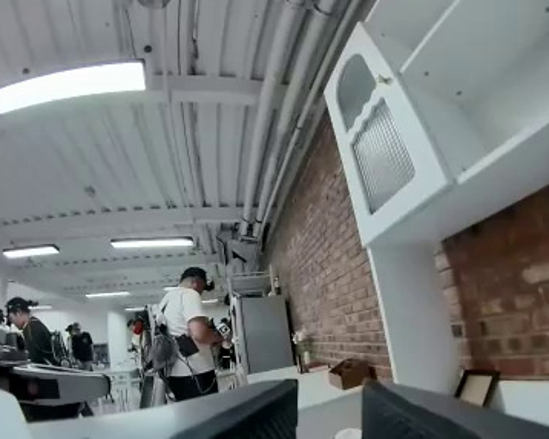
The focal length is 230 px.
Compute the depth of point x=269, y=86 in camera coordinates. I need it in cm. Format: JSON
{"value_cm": 143.1}
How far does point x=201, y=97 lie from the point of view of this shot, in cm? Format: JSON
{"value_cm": 165.9}
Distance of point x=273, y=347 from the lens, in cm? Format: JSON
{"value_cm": 218.3}
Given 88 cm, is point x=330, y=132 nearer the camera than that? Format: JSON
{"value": false}
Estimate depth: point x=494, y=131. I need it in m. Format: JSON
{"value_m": 0.411}
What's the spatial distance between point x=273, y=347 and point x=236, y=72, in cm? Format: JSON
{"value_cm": 249.3}
